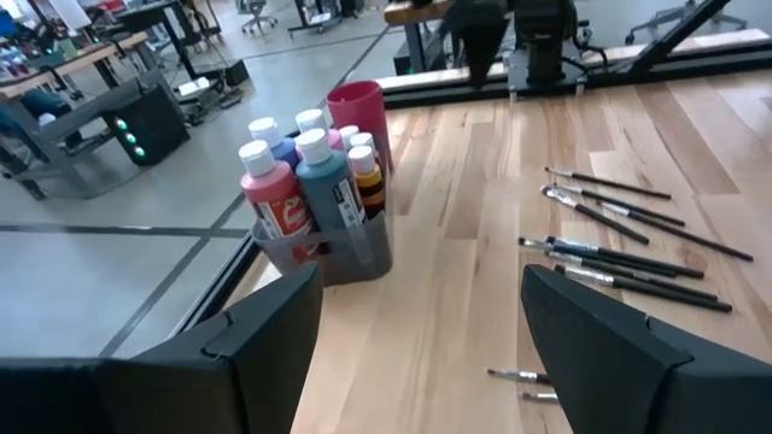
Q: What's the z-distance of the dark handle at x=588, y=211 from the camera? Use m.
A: 0.426m
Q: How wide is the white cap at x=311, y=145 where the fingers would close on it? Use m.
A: 0.027m
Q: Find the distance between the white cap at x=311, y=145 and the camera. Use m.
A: 0.343m
